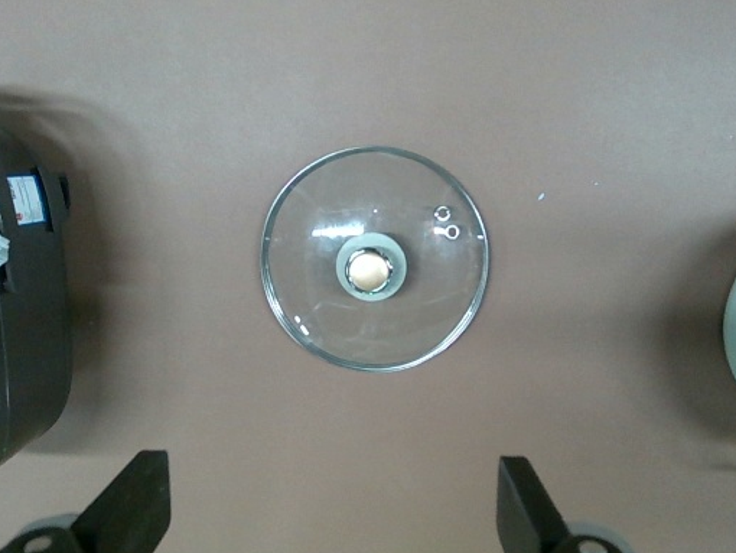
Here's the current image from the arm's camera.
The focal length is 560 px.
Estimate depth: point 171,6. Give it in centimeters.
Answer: 56.1 cm
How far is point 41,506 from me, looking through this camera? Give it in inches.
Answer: 27.0 in
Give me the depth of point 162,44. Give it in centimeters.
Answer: 56.9 cm
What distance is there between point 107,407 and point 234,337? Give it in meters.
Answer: 0.181 m
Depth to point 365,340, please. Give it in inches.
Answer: 24.1 in
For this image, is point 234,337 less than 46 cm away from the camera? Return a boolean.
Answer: False
